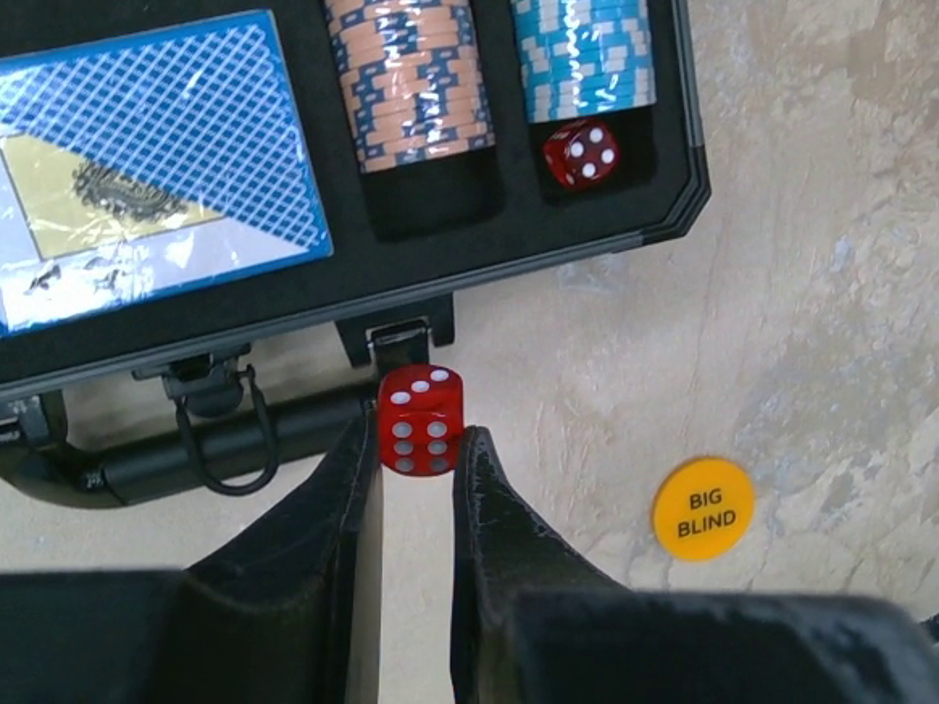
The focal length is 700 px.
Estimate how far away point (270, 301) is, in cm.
19.9
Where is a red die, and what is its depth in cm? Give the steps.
Location: (420, 420)
Endpoints: (376, 420), (463, 420)
Size in the image = 463 - 376 = 87 px
True size ~ 1.7 cm
Depth = focal length * true size / size in the image = 700 * 1.7 / 87 = 13.7 cm
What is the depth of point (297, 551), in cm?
7.9
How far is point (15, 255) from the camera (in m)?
0.175
